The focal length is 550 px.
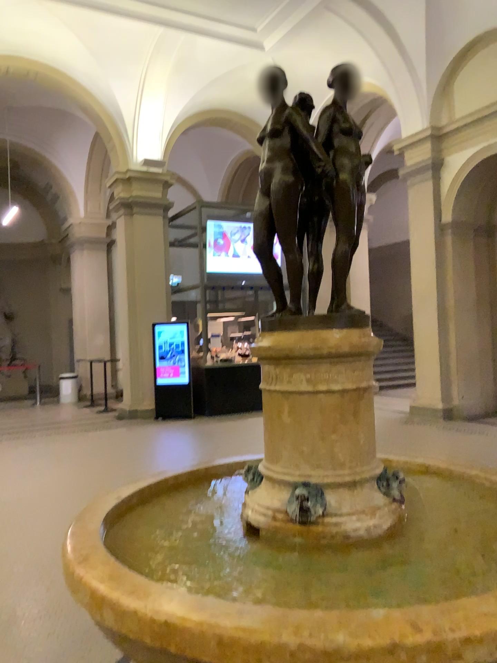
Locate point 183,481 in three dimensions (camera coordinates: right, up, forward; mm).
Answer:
(-325, -804, 2812)

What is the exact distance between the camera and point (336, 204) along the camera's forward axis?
2105 mm

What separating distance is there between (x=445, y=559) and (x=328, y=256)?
1.18 meters

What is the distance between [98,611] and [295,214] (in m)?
1.46

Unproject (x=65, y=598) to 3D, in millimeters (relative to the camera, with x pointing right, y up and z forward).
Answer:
(-1076, -1613, 3240)

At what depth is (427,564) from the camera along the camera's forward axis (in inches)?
75.9

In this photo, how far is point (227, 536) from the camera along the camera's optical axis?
217cm

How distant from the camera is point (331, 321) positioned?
6.69 feet

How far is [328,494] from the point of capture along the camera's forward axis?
1.99 meters

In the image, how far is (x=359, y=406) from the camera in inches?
81.4

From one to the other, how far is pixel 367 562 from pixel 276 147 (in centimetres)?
160

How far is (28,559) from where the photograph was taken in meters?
3.78

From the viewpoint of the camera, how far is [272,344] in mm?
2064

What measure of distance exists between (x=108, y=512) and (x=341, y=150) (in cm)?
176

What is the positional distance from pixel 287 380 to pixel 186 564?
0.76 m

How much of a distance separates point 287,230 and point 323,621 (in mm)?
1313

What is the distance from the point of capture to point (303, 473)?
201 centimetres

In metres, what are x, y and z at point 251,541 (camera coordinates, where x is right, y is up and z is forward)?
(0.01, -0.83, 2.11)
